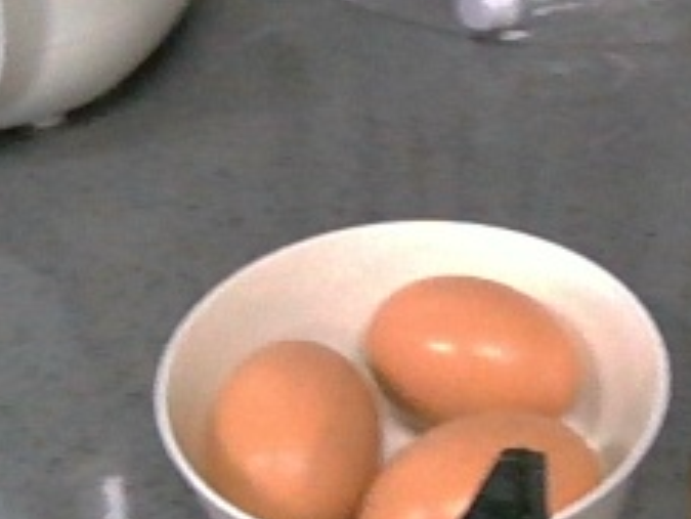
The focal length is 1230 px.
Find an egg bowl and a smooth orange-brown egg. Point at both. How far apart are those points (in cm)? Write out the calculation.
Egg bowl: pixel (314, 287), depth ≈ 32.2 cm
Smooth orange-brown egg: pixel (459, 345), depth ≈ 30.3 cm
Offset in the image plane ≈ 4.1 cm
Depth offset = 32.2 - 30.3 = 1.9 cm
Distance = √(offset in the image plane² + depth offset²) = √(4.1² + 1.9²) = 4.5 cm
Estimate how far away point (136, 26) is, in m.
0.467
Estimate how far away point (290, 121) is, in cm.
48.2
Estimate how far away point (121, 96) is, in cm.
49.9
